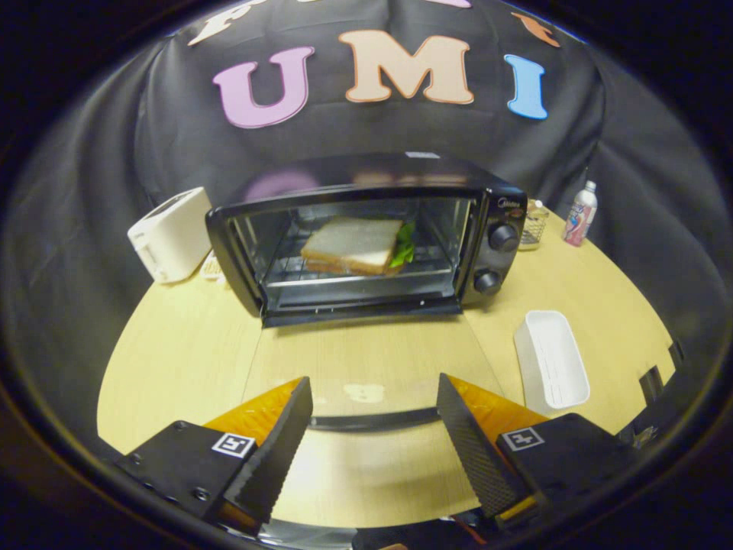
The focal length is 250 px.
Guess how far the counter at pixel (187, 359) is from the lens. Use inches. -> Approximately 10.9 in.
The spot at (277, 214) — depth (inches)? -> Approximately 13.7 in.
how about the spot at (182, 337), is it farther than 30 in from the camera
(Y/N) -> N.
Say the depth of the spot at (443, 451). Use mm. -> Approximately 170 mm.
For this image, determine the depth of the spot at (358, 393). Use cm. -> Approximately 24.1 cm.
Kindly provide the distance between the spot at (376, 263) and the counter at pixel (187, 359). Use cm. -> Approximately 31.6 cm.
